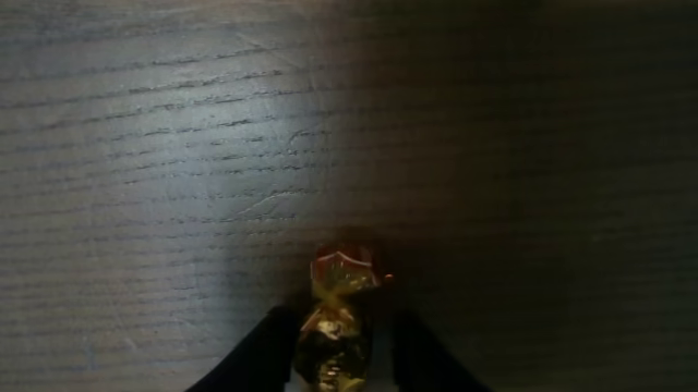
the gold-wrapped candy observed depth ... 87 mm
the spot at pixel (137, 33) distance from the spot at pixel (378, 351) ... 103 mm
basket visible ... no
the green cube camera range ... can't see any green cube
